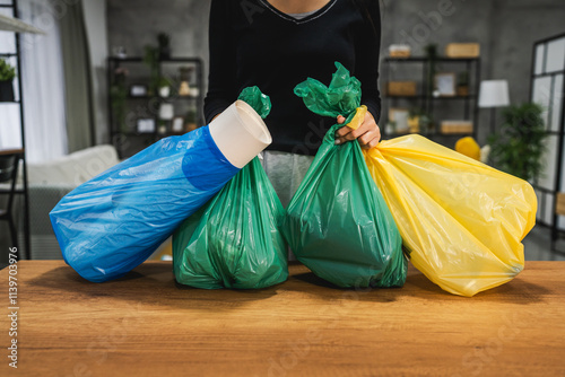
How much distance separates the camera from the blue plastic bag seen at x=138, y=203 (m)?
1.38 meters

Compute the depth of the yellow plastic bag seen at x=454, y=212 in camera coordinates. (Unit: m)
1.45 meters

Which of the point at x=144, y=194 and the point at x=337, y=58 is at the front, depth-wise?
the point at x=144, y=194

